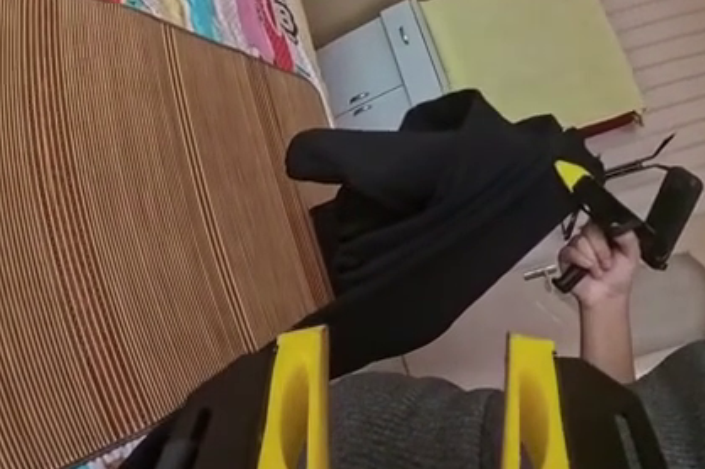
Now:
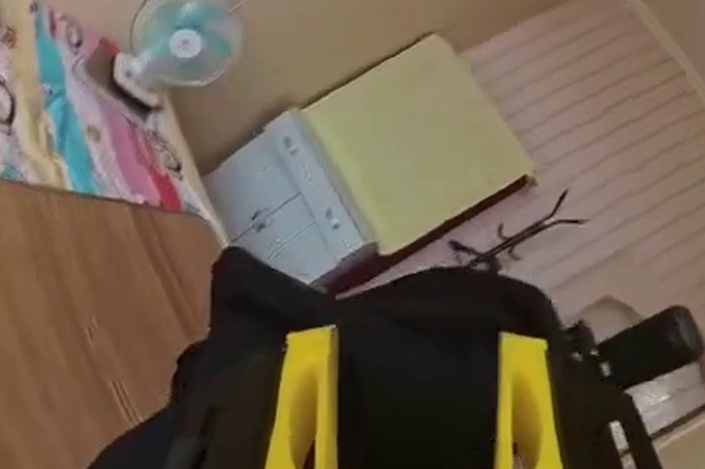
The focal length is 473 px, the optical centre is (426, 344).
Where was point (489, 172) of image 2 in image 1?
[597, 101]
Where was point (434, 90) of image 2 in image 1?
[558, 8]
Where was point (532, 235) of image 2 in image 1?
[628, 173]
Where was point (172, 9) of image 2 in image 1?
out of view
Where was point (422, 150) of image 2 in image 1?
[535, 65]
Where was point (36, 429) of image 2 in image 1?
[127, 241]
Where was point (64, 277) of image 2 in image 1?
[175, 108]
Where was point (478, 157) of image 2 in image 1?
[590, 83]
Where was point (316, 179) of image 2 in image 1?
[422, 73]
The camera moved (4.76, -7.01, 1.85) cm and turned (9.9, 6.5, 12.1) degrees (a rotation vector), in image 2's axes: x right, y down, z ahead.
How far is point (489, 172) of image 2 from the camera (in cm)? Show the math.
In image 1: (597, 101)
Lens distortion: too large to triangulate
Estimated depth ≈ 226.4 cm
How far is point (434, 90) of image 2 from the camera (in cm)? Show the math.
In image 1: (558, 8)
Lens distortion: too large to triangulate
Estimated depth ≈ 224.4 cm
